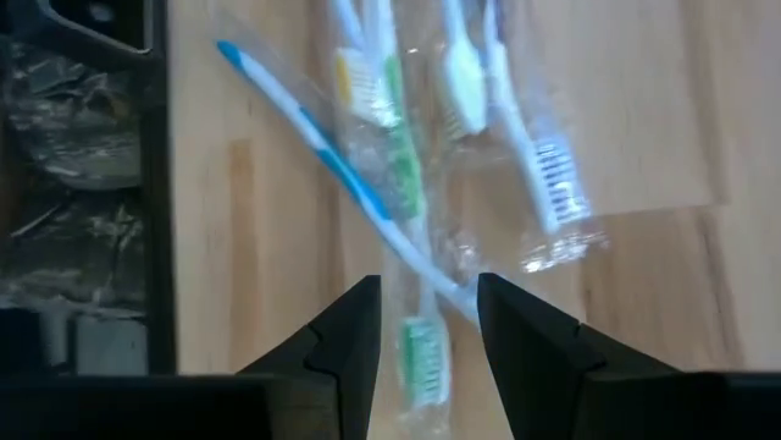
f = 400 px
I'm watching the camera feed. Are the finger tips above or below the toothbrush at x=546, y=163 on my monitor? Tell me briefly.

In the photo, the finger tips are below the toothbrush at x=546, y=163.

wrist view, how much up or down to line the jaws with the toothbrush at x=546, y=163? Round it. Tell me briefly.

Moving 3 cm up aligns it.

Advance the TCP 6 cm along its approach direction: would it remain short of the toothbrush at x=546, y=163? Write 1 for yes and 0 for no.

0

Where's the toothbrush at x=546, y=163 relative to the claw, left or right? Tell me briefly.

Right, I think.

